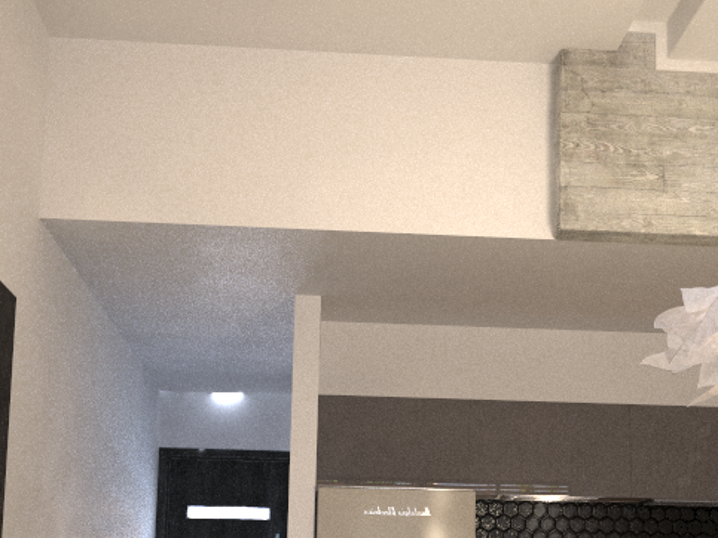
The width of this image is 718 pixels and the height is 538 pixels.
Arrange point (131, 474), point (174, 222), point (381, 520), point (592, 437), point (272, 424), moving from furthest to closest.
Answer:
point (272, 424)
point (131, 474)
point (592, 437)
point (381, 520)
point (174, 222)

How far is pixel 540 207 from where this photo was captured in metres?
5.93

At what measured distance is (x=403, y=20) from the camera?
18.8 feet

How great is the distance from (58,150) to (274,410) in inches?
186

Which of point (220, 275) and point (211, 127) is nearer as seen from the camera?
point (211, 127)

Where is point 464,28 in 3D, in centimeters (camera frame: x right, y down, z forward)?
(46, -102, 578)

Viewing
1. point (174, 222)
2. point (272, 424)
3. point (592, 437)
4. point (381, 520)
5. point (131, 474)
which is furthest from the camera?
point (272, 424)

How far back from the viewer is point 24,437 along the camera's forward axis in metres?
5.56

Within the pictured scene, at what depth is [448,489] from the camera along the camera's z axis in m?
6.75

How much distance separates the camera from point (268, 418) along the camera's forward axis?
33.8ft

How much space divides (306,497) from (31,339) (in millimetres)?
1800

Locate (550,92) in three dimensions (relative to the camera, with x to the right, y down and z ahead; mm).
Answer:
(872, -792, 6063)

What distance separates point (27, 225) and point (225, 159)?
900 millimetres

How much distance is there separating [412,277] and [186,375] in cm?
341

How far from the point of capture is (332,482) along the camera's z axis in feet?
23.3

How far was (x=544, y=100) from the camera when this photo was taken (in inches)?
238

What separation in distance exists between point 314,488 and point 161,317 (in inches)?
60.3

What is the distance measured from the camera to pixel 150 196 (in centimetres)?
587

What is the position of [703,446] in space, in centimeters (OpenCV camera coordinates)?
(193, 99, 722)

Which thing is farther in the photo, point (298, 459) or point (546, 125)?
point (298, 459)

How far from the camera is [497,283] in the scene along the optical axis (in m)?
6.69

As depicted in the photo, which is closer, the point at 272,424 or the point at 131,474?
the point at 131,474

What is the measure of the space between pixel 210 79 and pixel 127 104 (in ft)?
1.25
